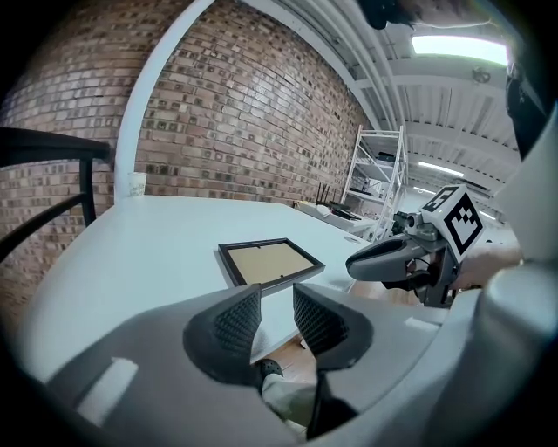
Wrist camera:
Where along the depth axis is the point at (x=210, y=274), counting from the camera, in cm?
Approx. 15.1 cm
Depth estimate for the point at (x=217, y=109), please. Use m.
Approx. 0.591 m
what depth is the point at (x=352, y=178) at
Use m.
Approx. 1.879 m
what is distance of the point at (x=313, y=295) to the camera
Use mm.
Approx. 92 mm
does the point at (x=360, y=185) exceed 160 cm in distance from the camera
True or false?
True
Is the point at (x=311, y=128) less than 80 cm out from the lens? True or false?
False
